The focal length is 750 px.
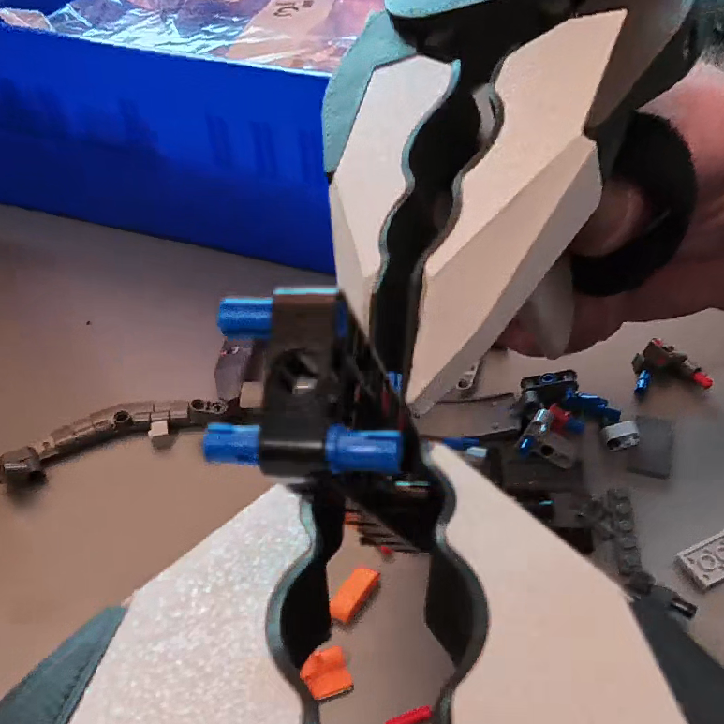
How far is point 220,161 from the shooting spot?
391 mm

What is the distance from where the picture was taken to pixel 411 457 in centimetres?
12.3

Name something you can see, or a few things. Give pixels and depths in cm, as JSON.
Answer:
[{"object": "blue bin", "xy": [106, 103], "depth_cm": 39.4}, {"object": "grey table", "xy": [28, 317], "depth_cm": 39.6}]

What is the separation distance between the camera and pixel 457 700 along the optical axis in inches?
2.91

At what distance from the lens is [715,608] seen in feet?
0.829

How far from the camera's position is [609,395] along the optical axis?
34.0 centimetres

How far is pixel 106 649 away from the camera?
8.3 centimetres

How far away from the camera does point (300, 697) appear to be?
2.94 inches
